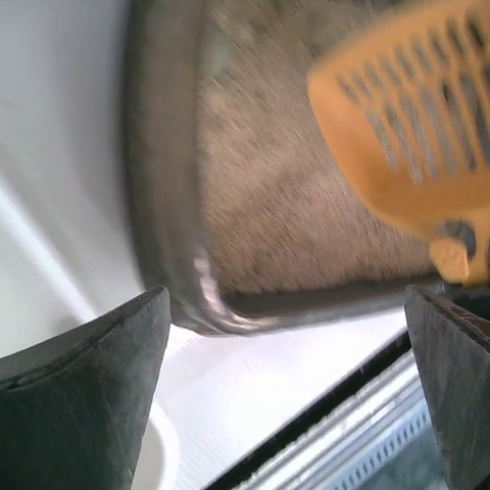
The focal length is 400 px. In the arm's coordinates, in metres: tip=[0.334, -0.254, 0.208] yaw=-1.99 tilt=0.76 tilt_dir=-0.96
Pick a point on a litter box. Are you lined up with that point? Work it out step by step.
Litter box: at (165, 28)
Where the gripper would land if lowered vertically: (183, 217)
Gap right in the image ≈ -0.018 m
Gap up in the image ≈ 0.116 m
Image right, in the arm's axes = (cos(yaw), sin(yaw)) = (cos(-1.99), sin(-1.99)) = (-0.407, -0.913)
Image up, in the arm's axes = (-sin(yaw), cos(yaw)) = (0.913, -0.407)
Move = gap right × image right + gap up × image up = -0.018 × (-0.407, -0.913) + 0.116 × (0.913, -0.407) = (0.113, -0.031) m
Goal = tip + move = (0.334, -0.254) + (0.113, -0.031) = (0.447, -0.285) m
Length of the move = √(0.113² + (-0.031)²) = 0.117 m
Lined up (within 0.02 m)? 0.117 ≥ 0.02, so no
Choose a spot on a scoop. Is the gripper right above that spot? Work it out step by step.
Scoop: at (423, 101)
Where the gripper would land if lowered vertically: (183, 217)
Gap right in the image ≈ 0.091 m
Gap up in the image ≈ 0.077 m
Image right, in the arm's axes = (cos(yaw), sin(yaw)) = (cos(-1.99), sin(-1.99)) = (-0.407, -0.913)
Image up, in the arm's axes = (-sin(yaw), cos(yaw)) = (0.913, -0.407)
Move = gap right × image right + gap up × image up = 0.091 × (-0.407, -0.913) + 0.077 × (0.913, -0.407) = (0.033, -0.114) m
Goal = tip + move = (0.334, -0.254) + (0.033, -0.114) = (0.367, -0.368) m
Length of the move = √(0.033² + (-0.114)²) = 0.119 m
Lined up (within 0.02 m)? 0.119 ≥ 0.02, so no
